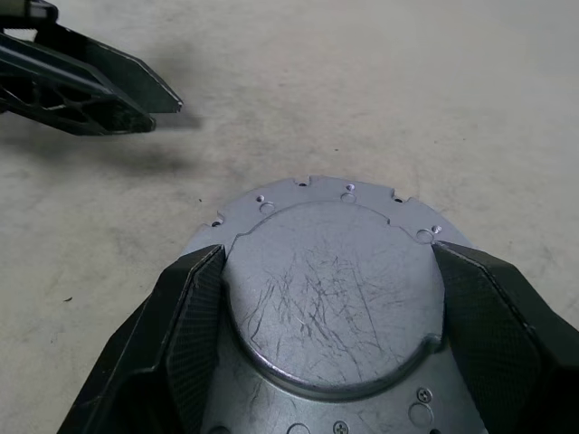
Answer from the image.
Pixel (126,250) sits 13 cm from the camera.
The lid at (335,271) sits 10 cm from the camera.
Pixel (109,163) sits 16 cm from the camera.
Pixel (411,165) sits 16 cm from the camera.
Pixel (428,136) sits 17 cm from the camera.
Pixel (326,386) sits 8 cm from the camera.
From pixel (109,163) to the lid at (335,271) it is 12 cm.
